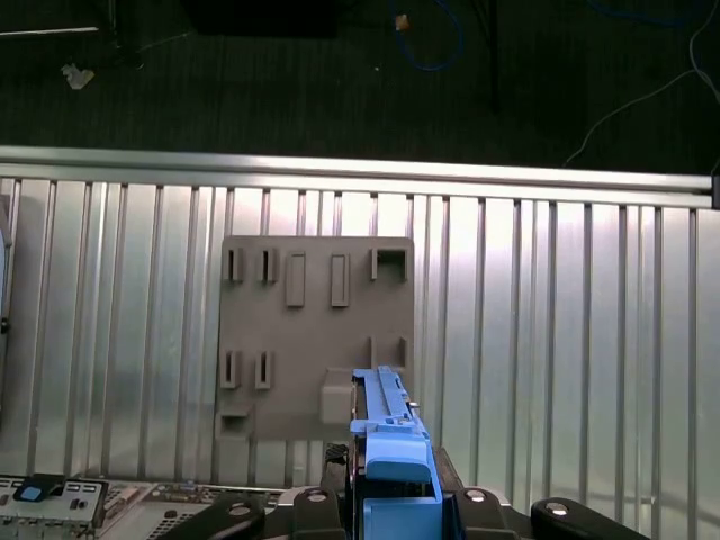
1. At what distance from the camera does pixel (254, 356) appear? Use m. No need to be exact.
0.47 metres
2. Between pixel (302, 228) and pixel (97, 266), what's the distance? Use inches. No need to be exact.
9 inches
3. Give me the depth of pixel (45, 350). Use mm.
478 millimetres
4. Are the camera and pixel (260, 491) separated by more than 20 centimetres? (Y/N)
Y
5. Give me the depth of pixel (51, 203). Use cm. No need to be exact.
49 centimetres
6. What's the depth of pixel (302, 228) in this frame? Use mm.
487 millimetres
